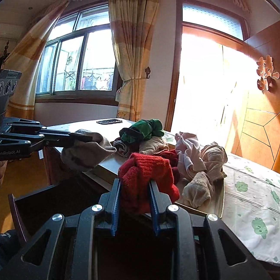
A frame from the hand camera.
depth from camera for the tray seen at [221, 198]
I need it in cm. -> 17.0 cm.
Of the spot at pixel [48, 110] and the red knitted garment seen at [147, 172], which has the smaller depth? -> The red knitted garment seen at [147, 172].
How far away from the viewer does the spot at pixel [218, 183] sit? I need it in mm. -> 209 mm.
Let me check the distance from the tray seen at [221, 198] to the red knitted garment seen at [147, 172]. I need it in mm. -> 154 mm.
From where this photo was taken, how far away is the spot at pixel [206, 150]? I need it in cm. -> 26.9 cm.
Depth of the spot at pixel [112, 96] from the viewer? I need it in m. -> 1.308 m.
